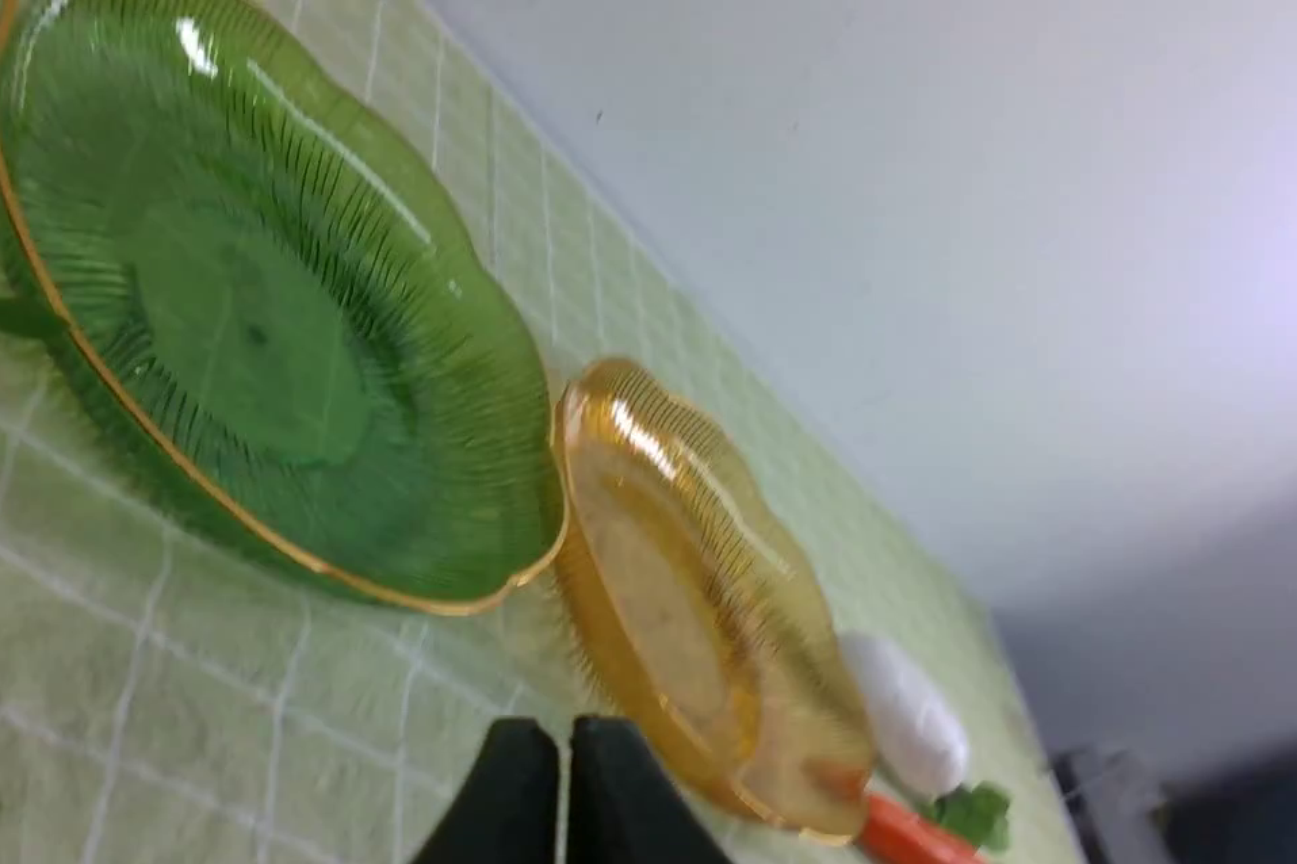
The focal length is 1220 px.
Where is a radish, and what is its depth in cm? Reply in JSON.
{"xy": [921, 733], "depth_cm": 70.1}
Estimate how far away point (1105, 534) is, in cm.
110.0
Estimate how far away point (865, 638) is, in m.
0.709
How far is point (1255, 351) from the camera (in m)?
0.945
